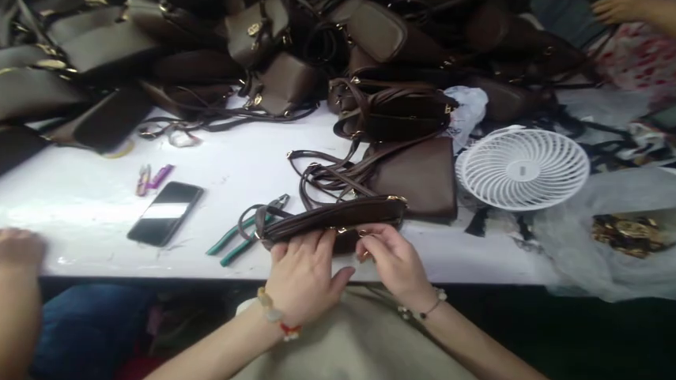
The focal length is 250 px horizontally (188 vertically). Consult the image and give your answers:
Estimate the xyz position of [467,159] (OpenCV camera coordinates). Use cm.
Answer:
(19.8, -6.6, 39.5)

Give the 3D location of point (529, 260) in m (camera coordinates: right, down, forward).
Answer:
(0.325, 0.156, 0.468)

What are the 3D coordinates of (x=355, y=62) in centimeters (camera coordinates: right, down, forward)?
(3.8, -36.8, 50.9)

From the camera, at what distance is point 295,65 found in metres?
0.516

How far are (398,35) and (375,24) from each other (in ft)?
0.248

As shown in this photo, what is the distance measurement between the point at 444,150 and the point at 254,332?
0.453 metres

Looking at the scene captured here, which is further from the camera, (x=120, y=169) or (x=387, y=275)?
(x=120, y=169)

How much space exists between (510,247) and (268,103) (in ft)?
2.135

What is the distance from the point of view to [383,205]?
347mm

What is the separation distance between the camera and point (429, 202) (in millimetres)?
439

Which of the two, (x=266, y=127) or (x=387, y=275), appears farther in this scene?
(x=266, y=127)

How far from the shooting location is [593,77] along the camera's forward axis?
0.664m

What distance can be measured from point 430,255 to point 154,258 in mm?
496

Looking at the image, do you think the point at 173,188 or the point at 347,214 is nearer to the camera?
the point at 347,214

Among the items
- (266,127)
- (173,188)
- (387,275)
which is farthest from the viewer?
(266,127)

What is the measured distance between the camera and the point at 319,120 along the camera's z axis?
24.00 inches

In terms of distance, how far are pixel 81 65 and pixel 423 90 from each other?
0.746 m

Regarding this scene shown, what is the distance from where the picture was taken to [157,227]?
47.7cm

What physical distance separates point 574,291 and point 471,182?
276 millimetres

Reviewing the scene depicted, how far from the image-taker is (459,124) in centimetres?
53.9

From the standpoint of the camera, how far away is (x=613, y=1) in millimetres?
530

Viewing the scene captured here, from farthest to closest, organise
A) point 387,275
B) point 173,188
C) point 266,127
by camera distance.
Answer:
point 266,127, point 173,188, point 387,275

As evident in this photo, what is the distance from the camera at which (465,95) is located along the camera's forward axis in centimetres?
52.6
